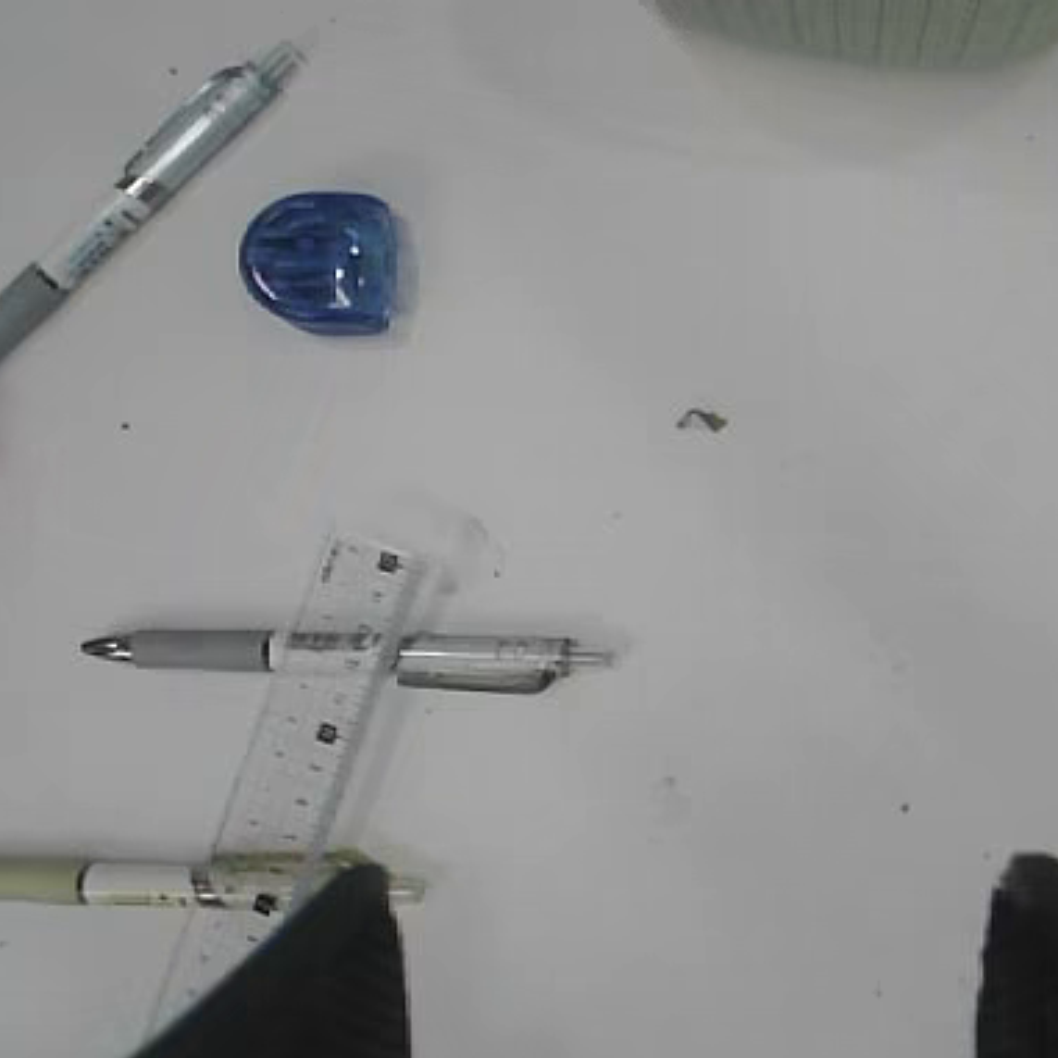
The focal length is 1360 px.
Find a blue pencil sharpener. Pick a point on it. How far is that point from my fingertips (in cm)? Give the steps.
Where the fingertips would meet: pixel (683, 899), depth ~ 12.1 cm
Blue pencil sharpener: pixel (320, 265), depth ~ 37.5 cm
Forward = object depth - fingertip depth = 37.5 - 12.1 = 25.4 cm
Right of the fingertips ~ -10.2 cm
Down from the fingertips ~ -12.1 cm
Total distance = sqrt(forward**2 + right**2 + down**2) = sqrt(25.4**2 + (-10.2)**2 + (-12.1)**2) = 29.9 cm
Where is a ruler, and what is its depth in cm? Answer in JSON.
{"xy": [334, 723], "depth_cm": 37.7}
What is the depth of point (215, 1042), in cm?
8.8
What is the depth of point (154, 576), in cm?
39.6
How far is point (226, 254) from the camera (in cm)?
39.5
